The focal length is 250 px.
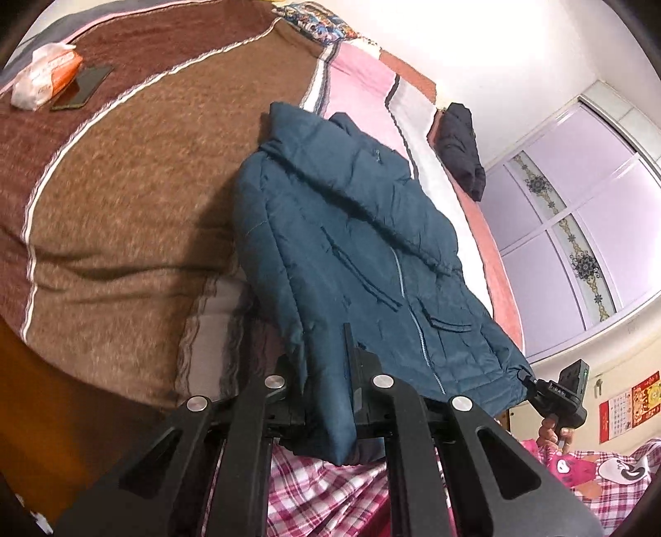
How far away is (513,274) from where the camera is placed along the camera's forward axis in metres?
1.474

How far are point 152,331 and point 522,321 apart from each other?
6.096 ft

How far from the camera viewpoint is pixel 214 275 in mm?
242

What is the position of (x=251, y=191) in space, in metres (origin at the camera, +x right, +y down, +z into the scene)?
(-0.065, -0.069, 0.206)

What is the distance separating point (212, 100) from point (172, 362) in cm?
40.5

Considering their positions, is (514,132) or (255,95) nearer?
(255,95)

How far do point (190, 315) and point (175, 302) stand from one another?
0.83 inches

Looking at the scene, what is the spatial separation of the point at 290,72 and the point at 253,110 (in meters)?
0.346

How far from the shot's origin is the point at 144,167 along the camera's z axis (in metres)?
0.227

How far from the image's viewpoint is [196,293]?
0.741ft

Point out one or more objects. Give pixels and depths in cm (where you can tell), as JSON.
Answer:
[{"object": "tissue pack", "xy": [43, 72]}, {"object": "pink plaid-clad person", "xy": [331, 496]}, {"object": "black garment", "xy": [461, 145], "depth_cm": 112.7}, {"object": "brown blanket", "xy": [124, 186], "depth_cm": 20.5}, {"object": "dark teal padded jacket", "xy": [351, 231]}]

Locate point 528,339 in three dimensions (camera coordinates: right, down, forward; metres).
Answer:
(1.297, 0.435, 1.237)

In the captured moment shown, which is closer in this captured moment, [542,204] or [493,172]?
[542,204]

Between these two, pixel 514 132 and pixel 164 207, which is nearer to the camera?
pixel 164 207

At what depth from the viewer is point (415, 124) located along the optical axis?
1.196 metres

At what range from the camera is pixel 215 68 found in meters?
0.378

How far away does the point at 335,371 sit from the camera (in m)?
0.086

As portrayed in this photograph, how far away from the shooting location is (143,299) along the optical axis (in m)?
0.204
